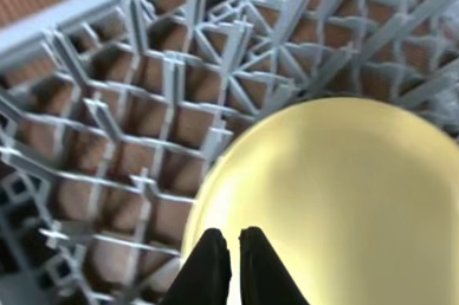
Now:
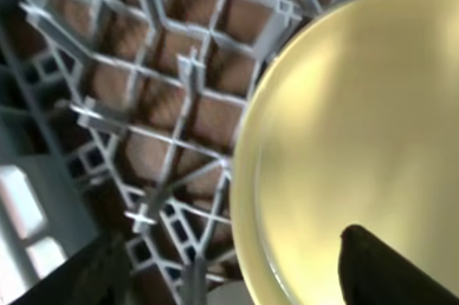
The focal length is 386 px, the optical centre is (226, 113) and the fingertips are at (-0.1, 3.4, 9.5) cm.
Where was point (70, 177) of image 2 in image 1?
[40, 291]
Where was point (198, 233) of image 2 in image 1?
out of view
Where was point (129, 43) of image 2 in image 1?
[91, 157]
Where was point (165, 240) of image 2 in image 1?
out of view
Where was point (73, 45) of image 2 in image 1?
[41, 169]
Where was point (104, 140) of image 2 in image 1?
[71, 251]
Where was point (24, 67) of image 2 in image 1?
out of view
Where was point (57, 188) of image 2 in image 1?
out of view
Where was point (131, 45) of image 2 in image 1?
[93, 159]
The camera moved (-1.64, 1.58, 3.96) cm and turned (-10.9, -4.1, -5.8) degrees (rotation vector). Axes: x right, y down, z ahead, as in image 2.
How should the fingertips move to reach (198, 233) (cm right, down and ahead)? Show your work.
In image 1: out of view, so can't triangulate
Depth ≈ 24.6 cm
Right of the camera = (x − centre x) × depth ÷ focal length = (198 − 226) × 24.6 ÷ 386 = -1.8 cm
Down from the camera = (y − centre y) × depth ÷ focal length = (233 − 113) × 24.6 ÷ 386 = 7.6 cm
From the fingertips = (right, down, depth) − fingertips = (-1.8, 7.6, 24.6) − (-0.1, 3.4, 9.5) = (-1.7, 4.2, 15.1) cm
Between the fingers? no
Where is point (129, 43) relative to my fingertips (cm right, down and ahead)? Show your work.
In image 1: (91, 157)
Lens distortion: small
With the camera's turn undone = (91, 157) rotated by (10.9, 4.1, 5.8) degrees = (121, 71)
Disparity in y = 71 − 43 = 28 px
Pixels from centre = 71 − 113 = -42 px
Depth = (focal length × move down − pixels from centre × move ahead) ÷ disparity = (386 × 1.58 − (-42) × 3.96) ÷ 28 = (609.88 − (-166.32)) ÷ 28 = 776.2 ÷ 28 = 27.7 cm
Right of the camera = (x − centre x) × depth ÷ focal length = (129 − 226) × 27.7 ÷ 386 = -7.0 cm
Down from the camera = (y − centre y) × depth ÷ focal length = (43 − 113) × 27.7 ÷ 386 = -5.0 cm
From the fingertips = (right, down, depth) − fingertips = (-7.0, -5.0, 27.7) − (-0.1, 3.4, 9.5) = (-6.9, -8.4, 18.2) cm
Between the fingers? no
